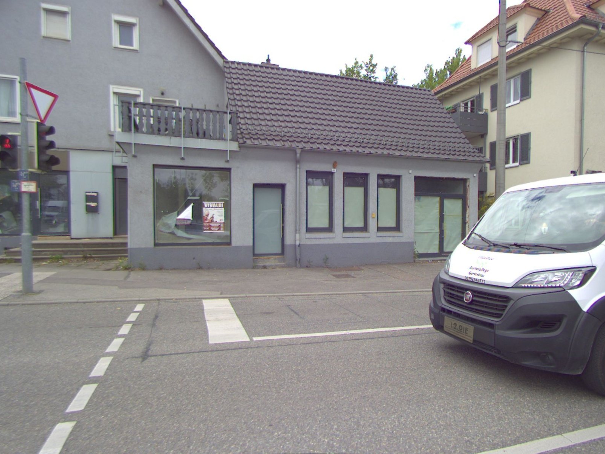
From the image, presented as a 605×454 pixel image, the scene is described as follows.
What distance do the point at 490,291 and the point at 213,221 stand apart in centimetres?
850

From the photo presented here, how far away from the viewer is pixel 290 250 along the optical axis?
1156 centimetres

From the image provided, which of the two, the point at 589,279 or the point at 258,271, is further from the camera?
the point at 258,271

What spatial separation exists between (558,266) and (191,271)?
8.11 metres

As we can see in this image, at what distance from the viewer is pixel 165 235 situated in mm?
10708

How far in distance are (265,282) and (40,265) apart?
19.4ft

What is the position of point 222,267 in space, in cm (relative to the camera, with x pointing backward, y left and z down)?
(-1037, 221, 107)

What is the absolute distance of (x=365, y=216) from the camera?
12323 mm

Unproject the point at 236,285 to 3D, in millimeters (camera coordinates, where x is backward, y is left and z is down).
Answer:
(-8098, 1424, 1217)

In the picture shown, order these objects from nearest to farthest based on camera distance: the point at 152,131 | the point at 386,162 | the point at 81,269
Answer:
the point at 81,269 → the point at 152,131 → the point at 386,162

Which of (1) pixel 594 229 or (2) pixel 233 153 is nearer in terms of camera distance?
(1) pixel 594 229

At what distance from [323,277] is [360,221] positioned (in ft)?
11.9

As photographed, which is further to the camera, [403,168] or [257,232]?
[403,168]

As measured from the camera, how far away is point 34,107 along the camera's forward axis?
24.7ft

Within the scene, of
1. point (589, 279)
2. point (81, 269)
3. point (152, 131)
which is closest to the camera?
point (589, 279)

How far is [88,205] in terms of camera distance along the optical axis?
44.0 feet

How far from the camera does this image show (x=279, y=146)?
11.1 meters

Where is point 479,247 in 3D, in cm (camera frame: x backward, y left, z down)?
(-421, -204, 22)

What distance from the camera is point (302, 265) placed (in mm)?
11121

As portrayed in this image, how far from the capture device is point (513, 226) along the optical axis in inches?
205

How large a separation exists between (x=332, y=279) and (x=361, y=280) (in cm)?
71

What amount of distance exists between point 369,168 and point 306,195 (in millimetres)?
2317

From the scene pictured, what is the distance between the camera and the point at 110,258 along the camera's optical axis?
10561mm
